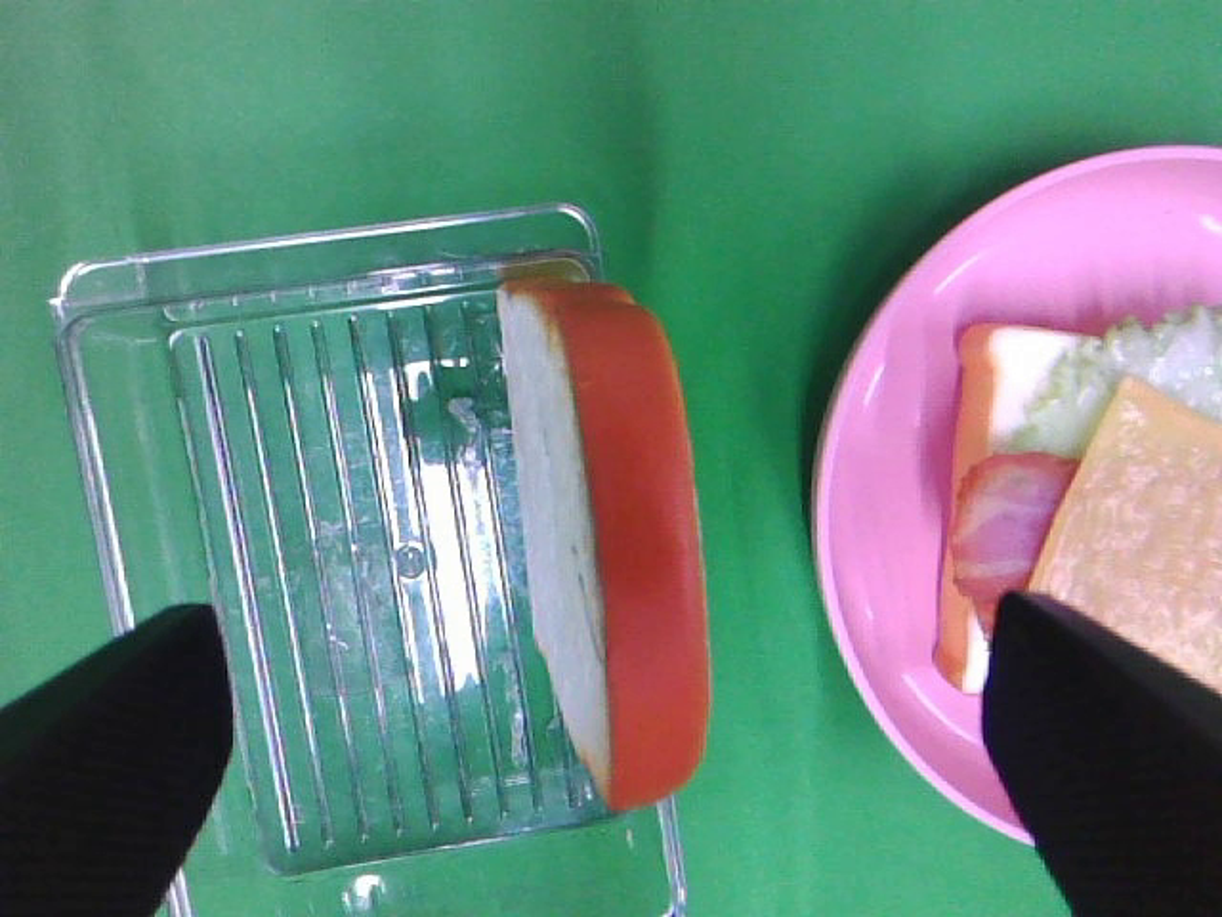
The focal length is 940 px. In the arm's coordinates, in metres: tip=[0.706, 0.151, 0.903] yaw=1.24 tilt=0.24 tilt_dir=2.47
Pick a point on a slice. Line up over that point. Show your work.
Slice: at (596, 396)
Going straight down, the gripper lands at: (585, 578)
Offset right in the picture ≈ 0.003 m
Offset up in the picture ≈ 0.029 m
Picture right, in the arm's axes = (cos(yaw), sin(yaw)) = (cos(1.24), sin(1.24)) = (0.325, 0.946)
Picture up, in the arm's axes = (-sin(yaw), cos(yaw)) = (-0.946, 0.325)
Move = offset right × picture right + offset up × picture up = 0.003 × (0.325, 0.946) + 0.029 × (-0.946, 0.325) = (-0.026, 0.012) m
New position = tip + move = (0.706, 0.151) + (-0.026, 0.012) = (0.680, 0.163) m
Distance to move = √((-0.026)² + 0.012²) = 0.029 m
Lined up to begin with (within 0.02 m)? 0.029 ≥ 0.02, so no
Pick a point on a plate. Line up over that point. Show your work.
Plate: at (1110, 237)
Going straight down, the gripper lands at: (585, 578)
Offset right in the picture ≈ 0.168 m
Offset up in the picture ≈ 0.064 m
Picture right, in the arm's axes = (cos(yaw), sin(yaw)) = (cos(1.24), sin(1.24)) = (0.325, 0.946)
Picture up, in the arm's axes = (-sin(yaw), cos(yaw)) = (-0.946, 0.325)
Move = offset right × picture right + offset up × picture up = 0.168 × (0.325, 0.946) + 0.064 × (-0.946, 0.325) = (-0.006, 0.180) m
New position = tip + move = (0.706, 0.151) + (-0.006, 0.180) = (0.700, 0.331) m
Distance to move = √((-0.006)² + 0.180²) = 0.180 m
Lined up to begin with (within 0.02 m)? 0.180 ≥ 0.02, so no
